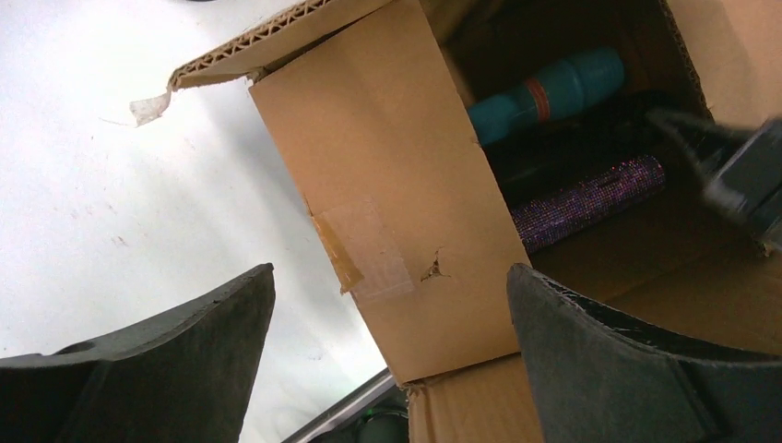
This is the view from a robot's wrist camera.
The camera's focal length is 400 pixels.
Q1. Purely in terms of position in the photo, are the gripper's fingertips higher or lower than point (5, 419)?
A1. higher

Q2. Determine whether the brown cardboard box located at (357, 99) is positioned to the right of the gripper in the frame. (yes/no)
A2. no

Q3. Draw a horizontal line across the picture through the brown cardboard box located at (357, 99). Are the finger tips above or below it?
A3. below

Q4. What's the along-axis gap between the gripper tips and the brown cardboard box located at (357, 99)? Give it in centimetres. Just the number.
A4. 9.6

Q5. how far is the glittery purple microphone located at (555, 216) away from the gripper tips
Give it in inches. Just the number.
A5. 7.8

